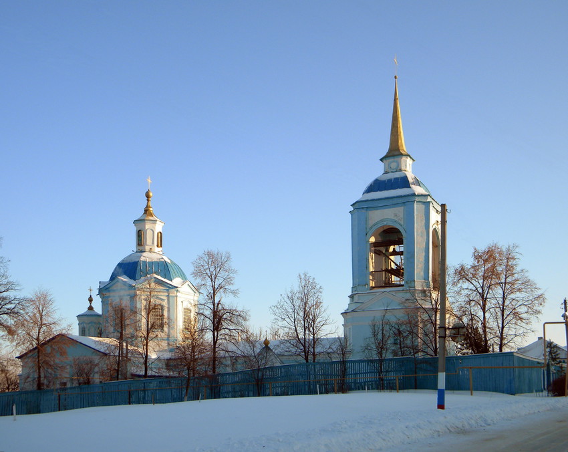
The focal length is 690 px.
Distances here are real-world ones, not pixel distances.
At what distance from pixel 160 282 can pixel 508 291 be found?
30.3 m

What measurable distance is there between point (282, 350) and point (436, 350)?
55.4ft

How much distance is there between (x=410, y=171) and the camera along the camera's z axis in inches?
1670

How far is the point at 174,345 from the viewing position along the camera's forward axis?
4528cm

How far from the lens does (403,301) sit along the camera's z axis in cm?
3794

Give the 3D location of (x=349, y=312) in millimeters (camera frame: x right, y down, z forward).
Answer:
(3762, 4997, 39656)

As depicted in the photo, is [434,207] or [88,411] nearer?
[88,411]

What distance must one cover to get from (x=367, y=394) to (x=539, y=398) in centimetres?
591

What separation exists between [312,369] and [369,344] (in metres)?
7.79

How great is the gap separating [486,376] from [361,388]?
19.2ft

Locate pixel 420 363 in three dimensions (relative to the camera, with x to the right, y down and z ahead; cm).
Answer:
(589, 592, 2961)

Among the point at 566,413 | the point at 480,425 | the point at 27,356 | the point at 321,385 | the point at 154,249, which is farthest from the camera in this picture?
the point at 154,249

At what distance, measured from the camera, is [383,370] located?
30.0 meters

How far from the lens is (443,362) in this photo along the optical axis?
729 inches

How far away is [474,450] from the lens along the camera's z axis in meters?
11.1

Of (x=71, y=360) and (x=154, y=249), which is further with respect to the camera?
(x=154, y=249)

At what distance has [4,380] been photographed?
68250 mm

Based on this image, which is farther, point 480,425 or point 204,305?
point 204,305

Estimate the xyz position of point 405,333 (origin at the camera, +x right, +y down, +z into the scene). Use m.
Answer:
(6.64, 5.87, 37.38)

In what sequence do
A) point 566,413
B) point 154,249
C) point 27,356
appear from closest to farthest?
point 566,413
point 27,356
point 154,249

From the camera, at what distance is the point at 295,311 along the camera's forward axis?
4156 cm

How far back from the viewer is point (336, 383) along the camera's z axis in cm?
3009

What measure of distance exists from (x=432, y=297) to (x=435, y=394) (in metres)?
11.6
